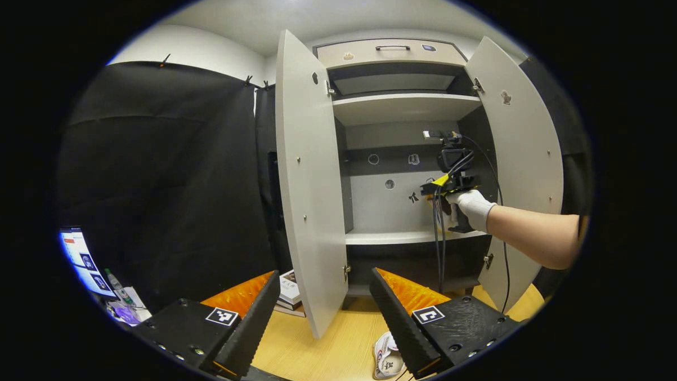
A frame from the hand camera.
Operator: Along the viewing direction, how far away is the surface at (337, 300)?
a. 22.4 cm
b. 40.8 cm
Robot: b. 40.8 cm
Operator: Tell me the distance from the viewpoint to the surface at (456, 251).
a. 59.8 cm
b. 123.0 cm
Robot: a. 59.8 cm
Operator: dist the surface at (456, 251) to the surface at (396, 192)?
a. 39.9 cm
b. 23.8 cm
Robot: a. 39.9 cm
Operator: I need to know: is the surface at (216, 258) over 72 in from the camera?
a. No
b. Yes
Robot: a. No
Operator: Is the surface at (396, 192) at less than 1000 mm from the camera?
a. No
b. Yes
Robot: b. Yes
